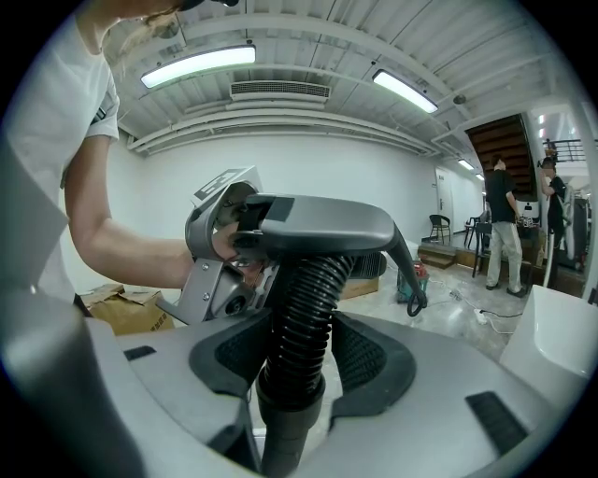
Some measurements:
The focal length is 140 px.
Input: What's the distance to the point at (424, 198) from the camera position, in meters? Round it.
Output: Approximately 2.84 meters.
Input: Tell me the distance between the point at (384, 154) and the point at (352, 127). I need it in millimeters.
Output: Approximately 1060 millimeters.
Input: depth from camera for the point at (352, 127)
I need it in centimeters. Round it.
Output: Approximately 196 centimeters.
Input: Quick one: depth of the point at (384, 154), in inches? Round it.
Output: Approximately 98 inches.
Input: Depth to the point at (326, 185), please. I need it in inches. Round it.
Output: Approximately 92 inches.
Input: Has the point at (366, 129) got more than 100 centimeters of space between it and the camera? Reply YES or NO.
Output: YES.
